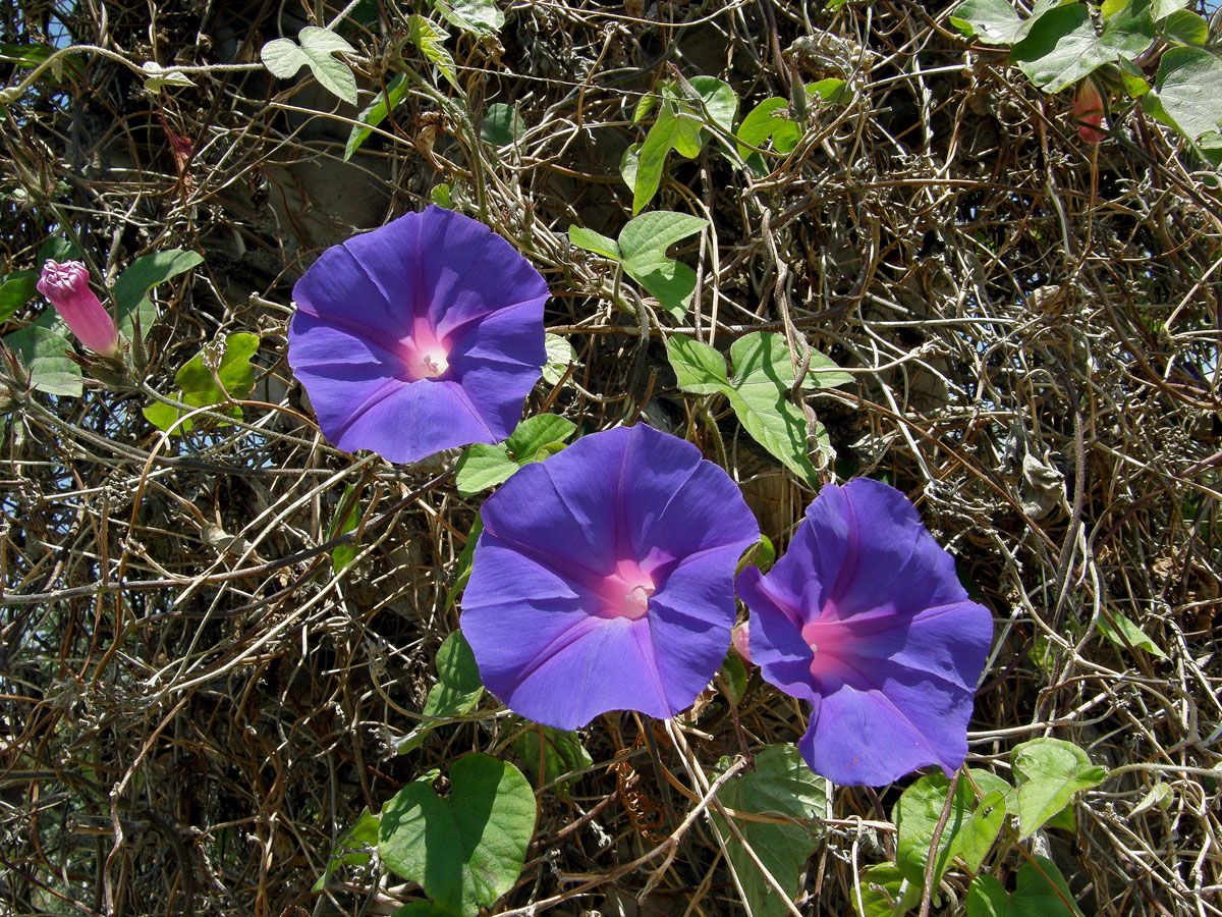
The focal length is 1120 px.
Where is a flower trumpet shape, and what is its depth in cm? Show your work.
Pixel: (870, 637)
Endpoints: (831, 488), (904, 771)
Size in pixels = sqrt((904 - 831)**2 + (771 - 488)**2) = 292 px
Real size ~ 7.3 cm
Distance = focal length * real size / size in pixels = 1120 * 7.3 / 292 = 28.0 cm
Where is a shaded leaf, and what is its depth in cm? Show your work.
Pixel: (957, 827)
Endpoints: (896, 858), (1006, 783)
Size in pixels = sqrt((1006 - 896)**2 + (858 - 783)**2) = 133 px
Real size ~ 3.5 cm
Distance = focal length * real size / size in pixels = 1120 * 3.5 / 133 = 29.5 cm
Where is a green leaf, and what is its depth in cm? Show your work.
Pixel: (754, 390)
Endpoints: (676, 334), (825, 434)
Size in pixels = sqrt((825 - 676)**2 + (434 - 334)**2) = 179 px
Real size ~ 5.1 cm
Distance = focal length * real size / size in pixels = 1120 * 5.1 / 179 = 31.9 cm
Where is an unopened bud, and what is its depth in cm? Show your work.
Pixel: (79, 306)
Endpoints: (48, 259), (114, 355)
Size in pixels = sqrt((114 - 48)**2 + (355 - 259)**2) = 116 px
Real size ~ 3.4 cm
Distance = focal length * real size / size in pixels = 1120 * 3.4 / 116 = 32.8 cm
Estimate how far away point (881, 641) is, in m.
0.29
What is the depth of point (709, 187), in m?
0.39
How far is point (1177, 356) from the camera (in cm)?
40.2
